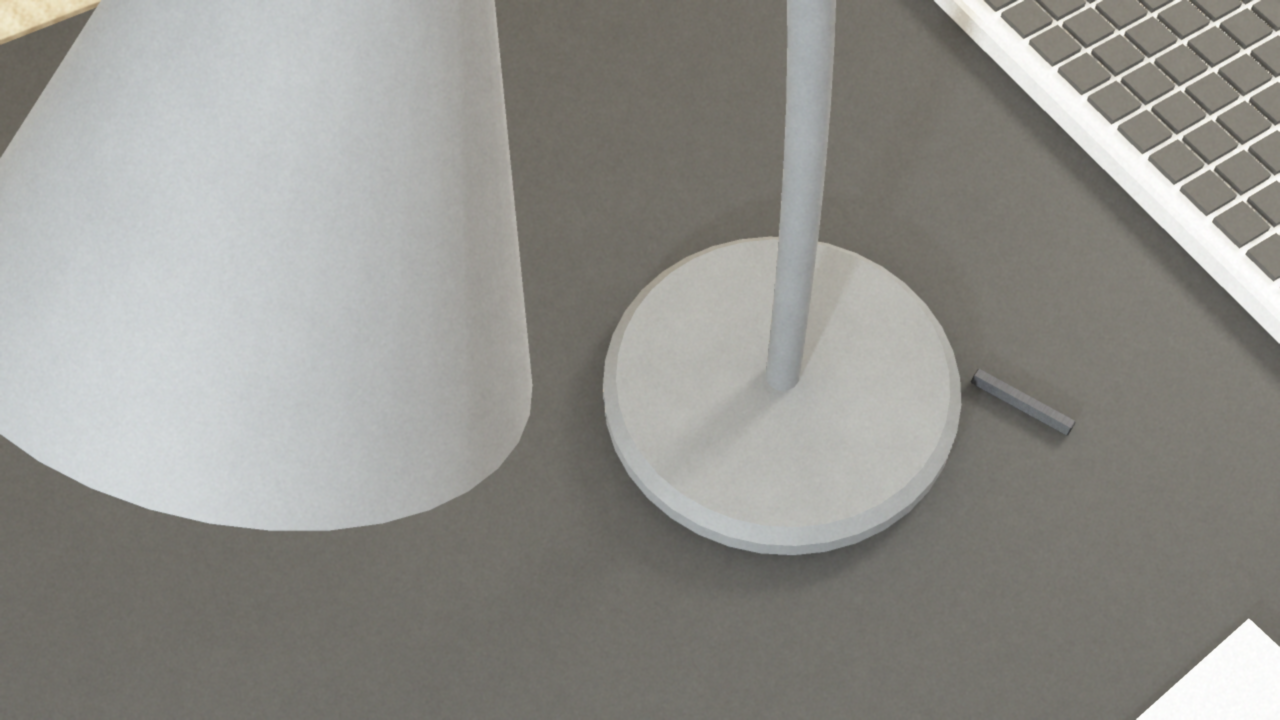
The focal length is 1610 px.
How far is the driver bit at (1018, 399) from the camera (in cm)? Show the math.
True size ≈ 4.2 cm
Edge pixels: (974, 375), (1071, 428)
Apparent size = sqrt((1071 - 974)^2 + (428 - 375)^2) = 111 px
Distance = focal length * true size / apparent size = 1610 * 4.2 / 111 = 60.9 cm
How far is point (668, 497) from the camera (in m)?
0.588
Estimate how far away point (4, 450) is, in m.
0.616
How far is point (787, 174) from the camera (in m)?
0.493
